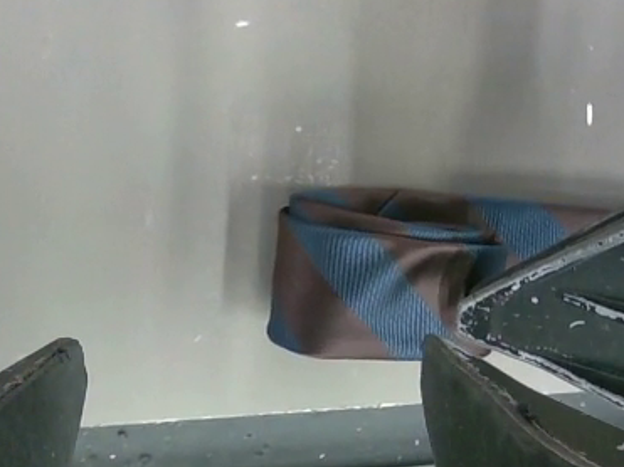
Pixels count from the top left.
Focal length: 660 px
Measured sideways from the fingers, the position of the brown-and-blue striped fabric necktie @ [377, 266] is 0.039 meters right.
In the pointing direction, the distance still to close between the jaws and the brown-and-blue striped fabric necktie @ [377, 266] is 0.048 meters.
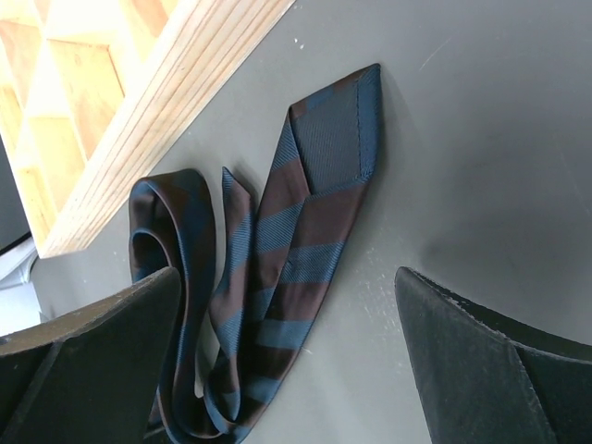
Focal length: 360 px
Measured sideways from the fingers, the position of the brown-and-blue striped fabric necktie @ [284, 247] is 0.003 meters left.
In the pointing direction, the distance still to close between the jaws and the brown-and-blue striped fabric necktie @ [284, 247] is 0.042 meters.
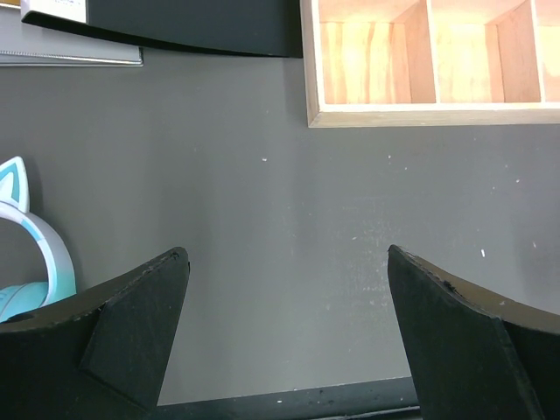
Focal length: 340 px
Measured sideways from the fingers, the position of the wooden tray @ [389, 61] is 0.107 meters right.
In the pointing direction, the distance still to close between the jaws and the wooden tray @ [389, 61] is 0.269 meters.
